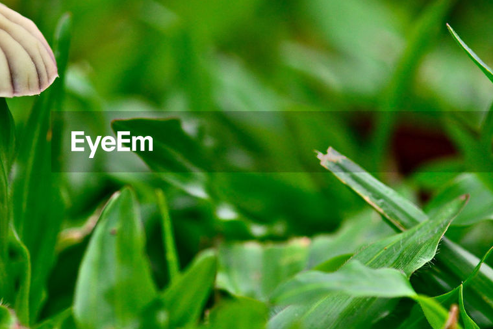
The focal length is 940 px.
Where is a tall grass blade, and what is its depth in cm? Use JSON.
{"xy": [455, 262], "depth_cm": 10.6}
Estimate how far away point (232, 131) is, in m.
0.154
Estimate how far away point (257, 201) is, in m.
0.134
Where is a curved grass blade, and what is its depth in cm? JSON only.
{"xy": [43, 176], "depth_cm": 11.2}
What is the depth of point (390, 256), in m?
0.102
